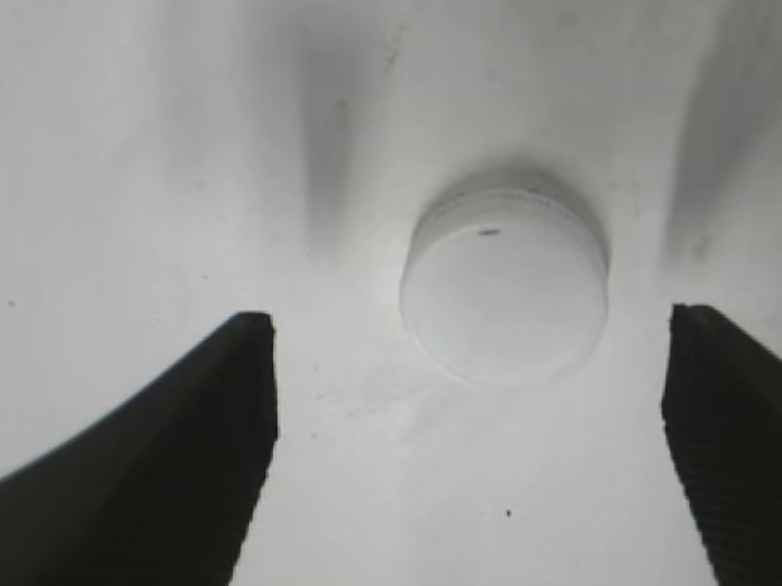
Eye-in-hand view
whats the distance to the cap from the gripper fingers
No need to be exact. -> 2 cm
